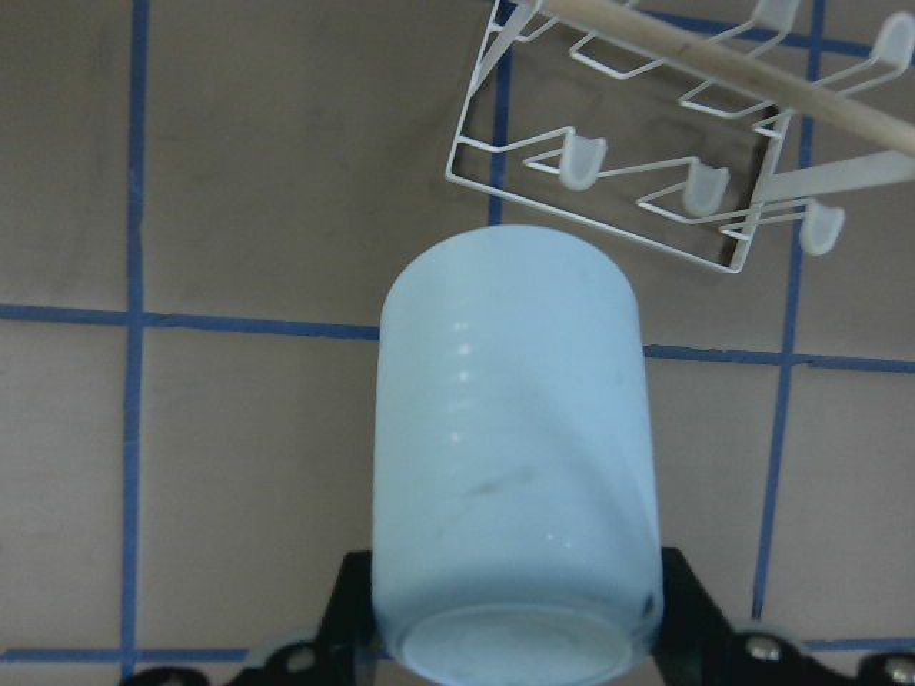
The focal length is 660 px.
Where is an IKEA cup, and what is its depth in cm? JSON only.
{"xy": [508, 458], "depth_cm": 12.8}
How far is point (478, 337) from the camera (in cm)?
14.2
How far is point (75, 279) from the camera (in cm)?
43.6
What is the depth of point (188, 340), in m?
0.451
